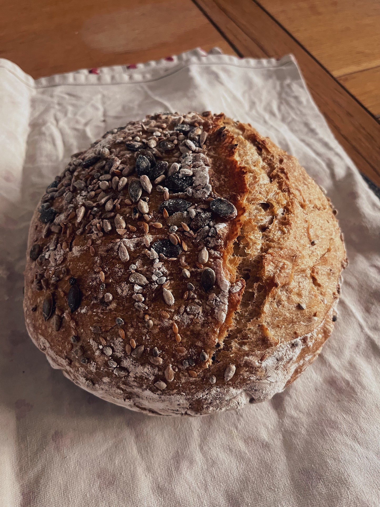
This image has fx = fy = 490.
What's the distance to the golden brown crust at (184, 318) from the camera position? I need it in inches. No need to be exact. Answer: 10 in
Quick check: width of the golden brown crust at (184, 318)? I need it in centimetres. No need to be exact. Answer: 18 cm
